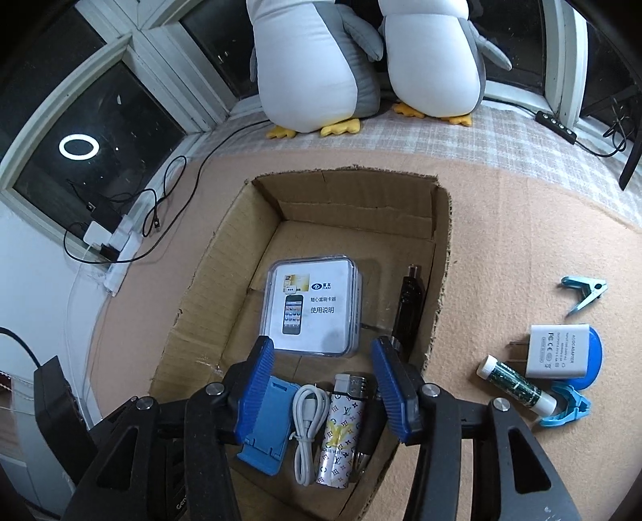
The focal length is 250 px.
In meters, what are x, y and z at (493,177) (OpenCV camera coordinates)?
(0.171, -0.100, 0.189)

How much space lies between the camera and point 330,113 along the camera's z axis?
274 mm

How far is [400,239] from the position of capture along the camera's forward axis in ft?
0.636

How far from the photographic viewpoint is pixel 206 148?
17.71 inches

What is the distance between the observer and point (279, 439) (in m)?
0.154

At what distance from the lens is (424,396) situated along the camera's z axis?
0.072 meters

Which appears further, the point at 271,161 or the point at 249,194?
the point at 271,161

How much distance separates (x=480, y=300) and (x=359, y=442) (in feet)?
0.431

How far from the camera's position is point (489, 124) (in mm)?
219

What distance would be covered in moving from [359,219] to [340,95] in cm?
18.8

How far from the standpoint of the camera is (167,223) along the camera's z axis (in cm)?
36.8

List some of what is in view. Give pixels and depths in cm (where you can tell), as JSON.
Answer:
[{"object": "green lip balm tube", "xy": [518, 387], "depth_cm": 11.1}, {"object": "cardboard box", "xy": [209, 277], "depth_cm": 19.1}, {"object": "blue disc", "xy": [594, 357]}, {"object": "white cable", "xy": [307, 425]}, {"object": "white power adapter", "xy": [556, 351]}, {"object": "black pen", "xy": [407, 309], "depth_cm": 15.9}]

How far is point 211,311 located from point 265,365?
11.8cm

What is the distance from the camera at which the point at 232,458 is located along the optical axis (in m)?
0.165

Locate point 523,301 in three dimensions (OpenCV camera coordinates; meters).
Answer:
(0.153, 0.018, 0.142)

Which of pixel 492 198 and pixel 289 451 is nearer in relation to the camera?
pixel 289 451

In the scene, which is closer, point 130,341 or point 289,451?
point 289,451

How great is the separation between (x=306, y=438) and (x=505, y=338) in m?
0.155
